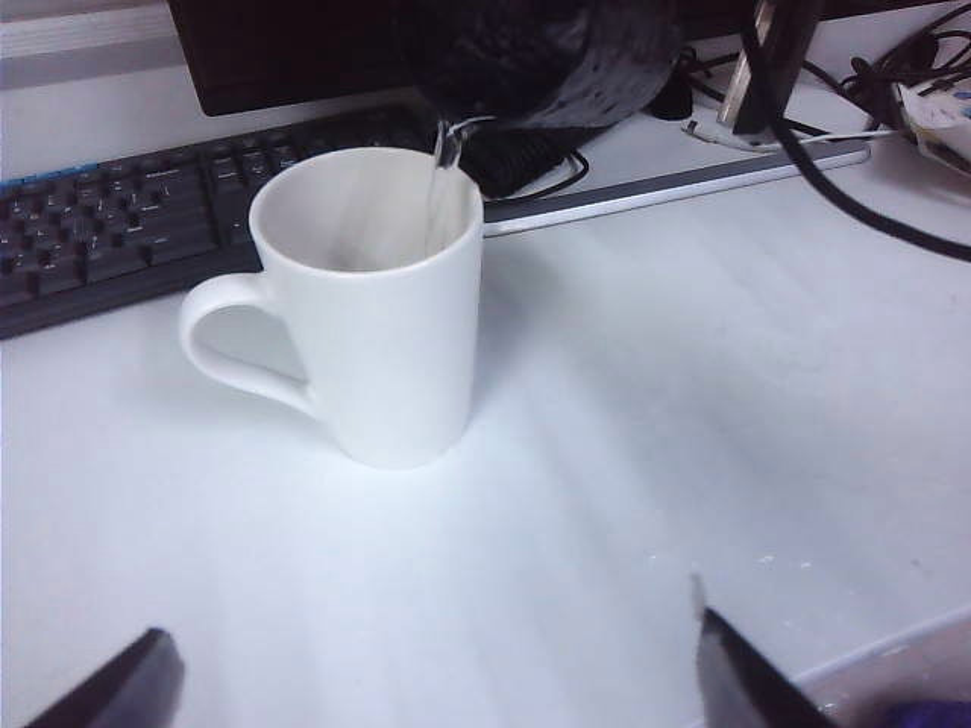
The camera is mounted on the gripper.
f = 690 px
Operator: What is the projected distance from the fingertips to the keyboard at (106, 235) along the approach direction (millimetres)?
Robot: 322
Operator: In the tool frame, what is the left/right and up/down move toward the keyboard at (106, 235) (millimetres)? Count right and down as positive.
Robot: [-222, 50]
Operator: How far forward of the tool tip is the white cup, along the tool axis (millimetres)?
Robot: 157
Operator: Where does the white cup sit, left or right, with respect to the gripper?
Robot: left
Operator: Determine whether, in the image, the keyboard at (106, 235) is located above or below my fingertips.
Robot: above
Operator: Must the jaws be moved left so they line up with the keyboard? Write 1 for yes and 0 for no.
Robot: 1
